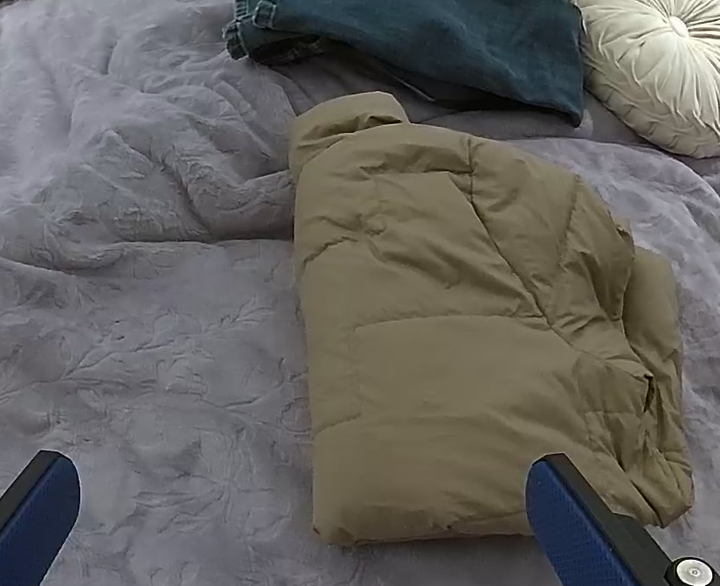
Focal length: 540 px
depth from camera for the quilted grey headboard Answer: No quilted grey headboard in view.
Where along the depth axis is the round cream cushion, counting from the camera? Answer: About 568 mm.
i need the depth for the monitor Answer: Not in view.
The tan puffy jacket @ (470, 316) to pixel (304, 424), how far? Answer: About 150 mm.
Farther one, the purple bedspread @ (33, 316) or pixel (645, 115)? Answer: Pixel (645, 115).
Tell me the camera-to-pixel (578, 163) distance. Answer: About 597 mm.
